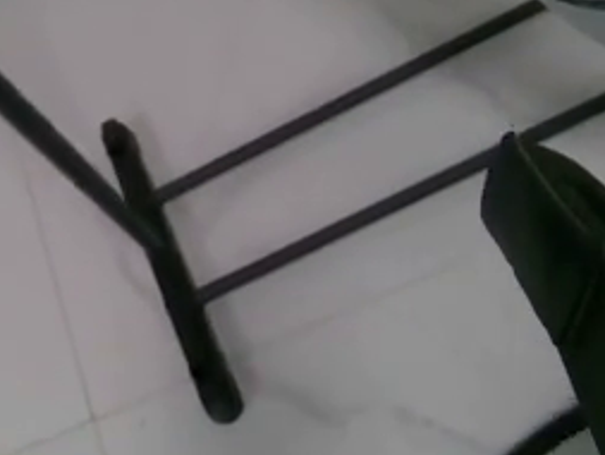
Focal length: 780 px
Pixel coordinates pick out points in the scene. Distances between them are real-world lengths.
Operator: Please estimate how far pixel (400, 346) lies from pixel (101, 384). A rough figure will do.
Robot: A straight line from pixel (400, 346) to pixel (101, 384) would be 339 mm long.
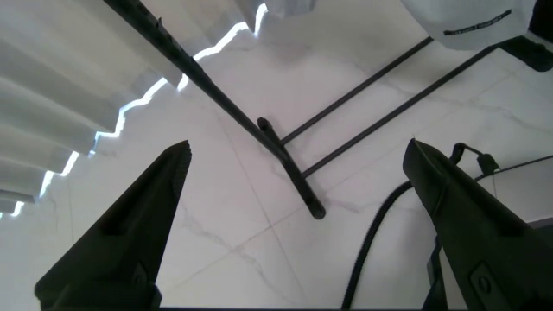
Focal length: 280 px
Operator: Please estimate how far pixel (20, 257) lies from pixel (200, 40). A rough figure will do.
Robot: A straight line from pixel (20, 257) to pixel (200, 40) would be 1266 mm long.
